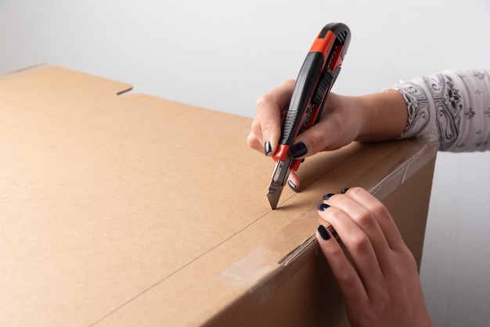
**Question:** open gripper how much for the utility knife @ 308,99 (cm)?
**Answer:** It measures about 2.9 centimetres.

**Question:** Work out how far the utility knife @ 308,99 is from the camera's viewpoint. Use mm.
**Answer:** Maybe 801 millimetres.

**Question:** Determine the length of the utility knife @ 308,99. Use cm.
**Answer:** around 17.5 centimetres

